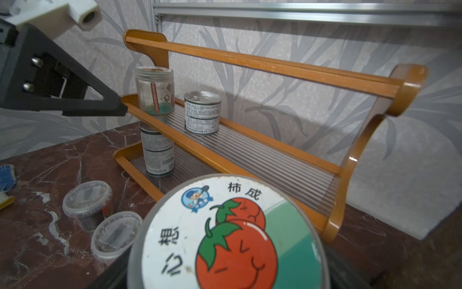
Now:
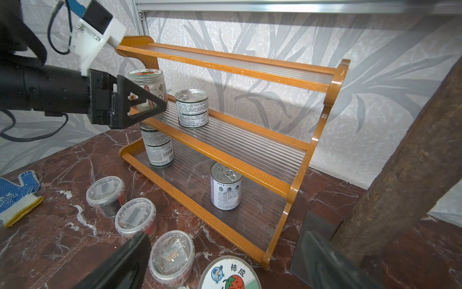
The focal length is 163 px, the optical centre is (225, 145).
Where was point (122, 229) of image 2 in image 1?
[99, 252]
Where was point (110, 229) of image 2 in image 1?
[86, 247]
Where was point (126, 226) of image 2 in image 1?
[105, 247]
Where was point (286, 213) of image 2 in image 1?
hidden
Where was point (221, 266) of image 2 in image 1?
out of view
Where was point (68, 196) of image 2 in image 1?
[45, 200]
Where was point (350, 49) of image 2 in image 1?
[383, 65]
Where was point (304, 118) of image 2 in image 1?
[323, 138]
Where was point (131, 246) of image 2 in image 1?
on the gripper
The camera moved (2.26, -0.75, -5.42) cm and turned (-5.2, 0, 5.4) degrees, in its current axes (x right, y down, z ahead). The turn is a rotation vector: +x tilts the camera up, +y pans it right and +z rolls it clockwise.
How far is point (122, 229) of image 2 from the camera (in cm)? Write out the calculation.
Match in image 1: (99, 252)
Lens distortion: small, but non-square pixels can throw off triangulation
Depth by eye ≈ 28.6 cm
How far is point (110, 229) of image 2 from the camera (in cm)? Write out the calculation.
Match in image 1: (86, 247)
Lens distortion: small, but non-square pixels can throw off triangulation
Depth by eye ≈ 35.2 cm
